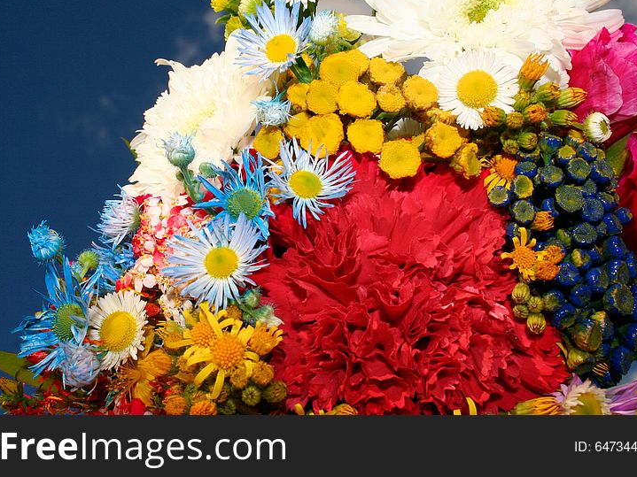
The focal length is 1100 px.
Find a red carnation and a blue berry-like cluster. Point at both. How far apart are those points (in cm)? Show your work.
Red carnation: at (403, 302), depth ≈ 23.5 cm
Blue berry-like cluster: at (590, 255), depth ≈ 24.4 cm
Difference in the image plane ≈ 4.4 cm
Depth difference = 24.4 - 23.5 = 0.9 cm
Distance = sqrt(difference in the image plane^2 + depth difference^2) = sqrt(4.4^2 + 0.9^2) = 4.5 cm
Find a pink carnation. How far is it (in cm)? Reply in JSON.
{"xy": [611, 74], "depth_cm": 25.7}
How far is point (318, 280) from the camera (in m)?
0.24
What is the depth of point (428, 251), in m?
0.24
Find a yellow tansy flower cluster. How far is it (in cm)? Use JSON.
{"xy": [368, 116], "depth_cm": 25.5}
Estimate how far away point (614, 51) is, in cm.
26.0
